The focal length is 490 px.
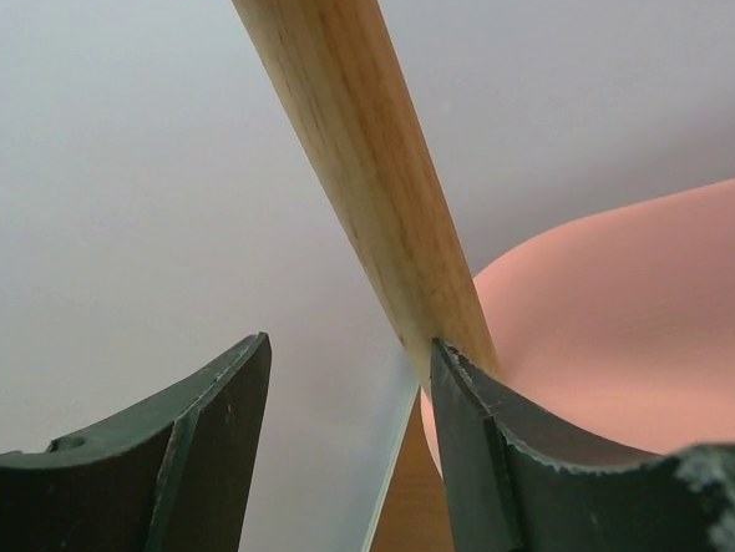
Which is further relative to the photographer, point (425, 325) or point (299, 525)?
point (299, 525)

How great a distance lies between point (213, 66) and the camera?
1.012ft

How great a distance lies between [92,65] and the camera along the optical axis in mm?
239

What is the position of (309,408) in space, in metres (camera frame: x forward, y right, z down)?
(0.366, -0.043, 0.099)

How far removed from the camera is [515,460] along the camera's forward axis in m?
0.066

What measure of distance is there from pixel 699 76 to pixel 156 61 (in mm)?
351

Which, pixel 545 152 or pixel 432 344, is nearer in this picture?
pixel 432 344

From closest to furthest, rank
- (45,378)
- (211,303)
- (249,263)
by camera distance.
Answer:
(45,378)
(211,303)
(249,263)

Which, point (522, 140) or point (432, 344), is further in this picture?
point (522, 140)

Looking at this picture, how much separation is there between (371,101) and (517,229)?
1.199ft

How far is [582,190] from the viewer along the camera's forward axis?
40.0 cm

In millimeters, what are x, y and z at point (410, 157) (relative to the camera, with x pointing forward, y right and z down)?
(112, 10, -27)

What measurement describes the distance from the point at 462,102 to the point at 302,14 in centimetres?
31.8

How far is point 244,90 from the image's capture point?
33.1 cm

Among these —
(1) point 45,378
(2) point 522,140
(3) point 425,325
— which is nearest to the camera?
(3) point 425,325

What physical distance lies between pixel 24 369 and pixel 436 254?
184 millimetres

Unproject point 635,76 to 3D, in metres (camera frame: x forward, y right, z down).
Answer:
(0.335, 0.190, -0.141)

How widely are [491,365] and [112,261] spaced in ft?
0.621

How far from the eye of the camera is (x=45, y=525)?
0.170ft

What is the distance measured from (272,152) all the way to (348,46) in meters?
0.268

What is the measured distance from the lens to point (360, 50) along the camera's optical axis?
9.7cm

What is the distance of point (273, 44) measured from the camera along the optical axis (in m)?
0.094

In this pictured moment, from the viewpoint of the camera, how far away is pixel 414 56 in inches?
14.58
